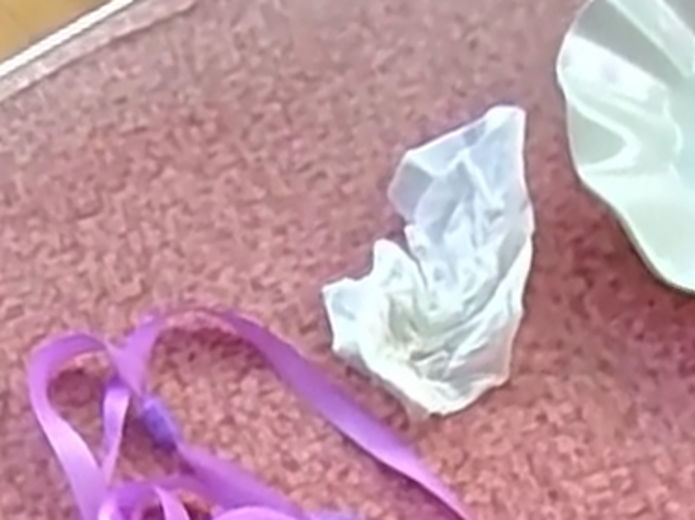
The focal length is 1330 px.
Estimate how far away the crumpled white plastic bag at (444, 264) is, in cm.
42.3
